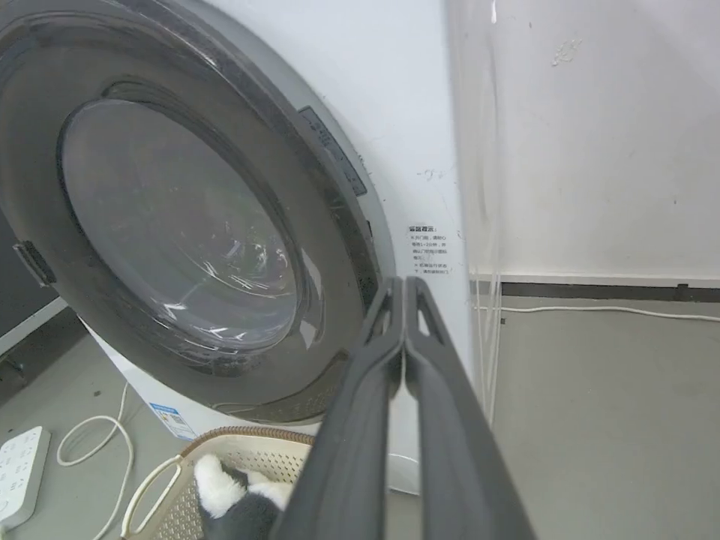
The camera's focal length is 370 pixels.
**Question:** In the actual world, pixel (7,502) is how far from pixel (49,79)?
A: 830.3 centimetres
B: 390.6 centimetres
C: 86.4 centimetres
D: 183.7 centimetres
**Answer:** C

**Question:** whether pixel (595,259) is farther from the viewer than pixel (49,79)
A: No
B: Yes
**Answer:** B

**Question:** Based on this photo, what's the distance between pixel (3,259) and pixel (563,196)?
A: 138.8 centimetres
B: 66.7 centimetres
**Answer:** A

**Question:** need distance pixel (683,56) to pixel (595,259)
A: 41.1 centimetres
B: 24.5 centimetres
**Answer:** A

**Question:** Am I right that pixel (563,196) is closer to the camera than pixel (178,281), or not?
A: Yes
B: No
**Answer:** B

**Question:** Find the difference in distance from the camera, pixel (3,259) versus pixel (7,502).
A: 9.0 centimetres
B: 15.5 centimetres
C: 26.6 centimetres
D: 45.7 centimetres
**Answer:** C

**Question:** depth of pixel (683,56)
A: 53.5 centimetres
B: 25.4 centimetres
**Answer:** A

